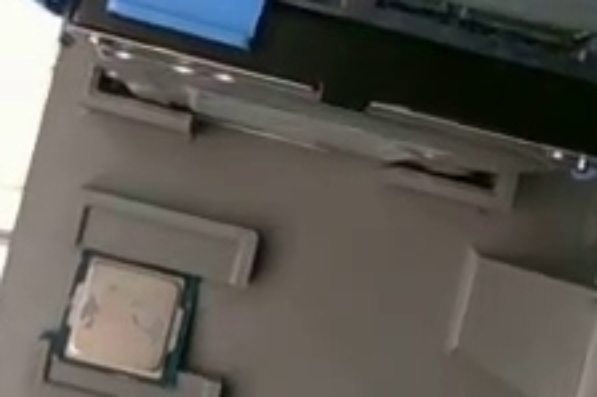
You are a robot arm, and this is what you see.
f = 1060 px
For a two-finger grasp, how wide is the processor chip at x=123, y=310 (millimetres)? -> 34 millimetres
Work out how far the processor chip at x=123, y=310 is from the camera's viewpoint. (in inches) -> 12.8 inches
